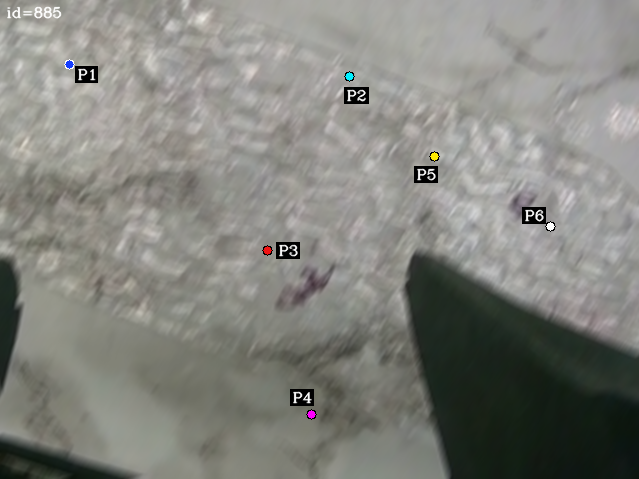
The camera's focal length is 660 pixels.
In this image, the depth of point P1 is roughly 0.230 m.
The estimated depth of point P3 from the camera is 0.244 m.
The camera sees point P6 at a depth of 0.249 m.
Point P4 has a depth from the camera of 0.255 m.
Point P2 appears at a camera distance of 0.237 m.
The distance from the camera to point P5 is 0.243 m.
